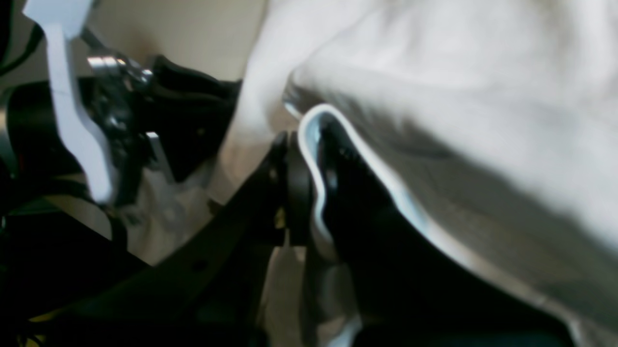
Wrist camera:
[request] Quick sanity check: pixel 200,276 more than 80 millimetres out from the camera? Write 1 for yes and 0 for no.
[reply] 0
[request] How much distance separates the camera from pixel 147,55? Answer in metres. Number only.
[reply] 0.279
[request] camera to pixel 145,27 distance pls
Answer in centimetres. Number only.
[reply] 28.1
